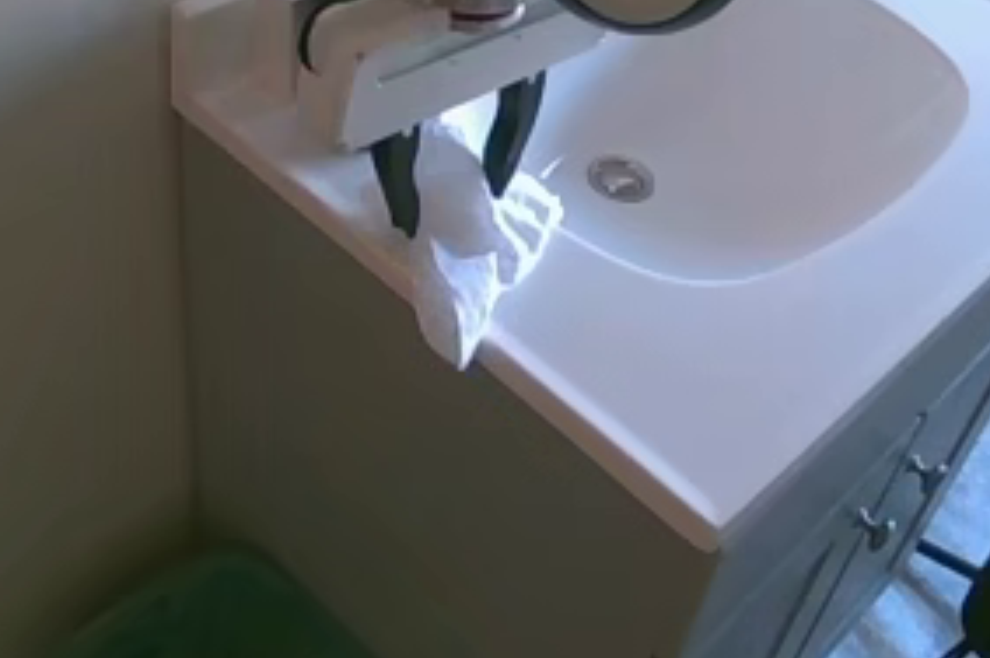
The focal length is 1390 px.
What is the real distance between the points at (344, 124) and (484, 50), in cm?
9.2
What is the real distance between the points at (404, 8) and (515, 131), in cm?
14.8
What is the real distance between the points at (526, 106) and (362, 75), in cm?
14.6
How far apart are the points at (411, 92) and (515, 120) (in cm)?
10.4
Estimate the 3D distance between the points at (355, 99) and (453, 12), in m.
0.069
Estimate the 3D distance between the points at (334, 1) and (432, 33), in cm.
6.1
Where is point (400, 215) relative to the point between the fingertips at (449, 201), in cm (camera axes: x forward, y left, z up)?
-4.1, 2.7, -0.8
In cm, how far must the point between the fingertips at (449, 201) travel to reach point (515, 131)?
6.2
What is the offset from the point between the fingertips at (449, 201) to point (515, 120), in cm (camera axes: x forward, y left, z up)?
-2.7, -4.1, 4.8
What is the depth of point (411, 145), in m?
0.780
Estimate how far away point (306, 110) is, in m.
0.733
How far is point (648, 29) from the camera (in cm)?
60.1
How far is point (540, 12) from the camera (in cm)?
77.6
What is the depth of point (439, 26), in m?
0.725
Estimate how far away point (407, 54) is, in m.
0.726
